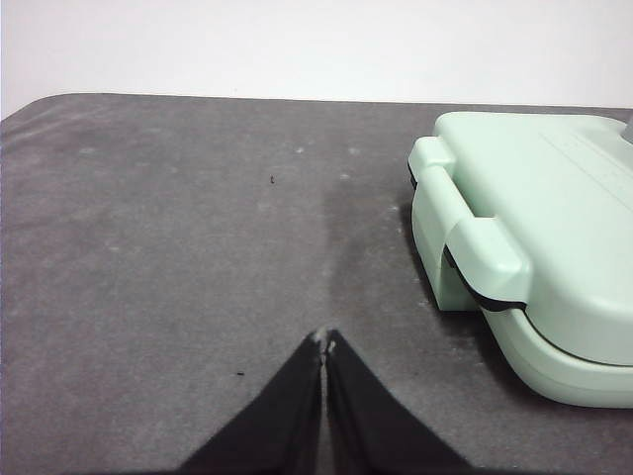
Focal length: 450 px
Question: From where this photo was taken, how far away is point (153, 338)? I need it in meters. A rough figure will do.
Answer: 0.27 meters.

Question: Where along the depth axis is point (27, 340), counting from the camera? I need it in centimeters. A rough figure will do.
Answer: 27 centimeters.

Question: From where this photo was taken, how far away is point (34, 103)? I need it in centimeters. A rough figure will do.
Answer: 62 centimeters.

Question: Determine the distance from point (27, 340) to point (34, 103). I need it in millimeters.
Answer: 487 millimeters.

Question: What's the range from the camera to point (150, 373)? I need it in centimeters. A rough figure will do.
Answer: 25 centimeters.

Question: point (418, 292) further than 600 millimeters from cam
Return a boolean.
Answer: False

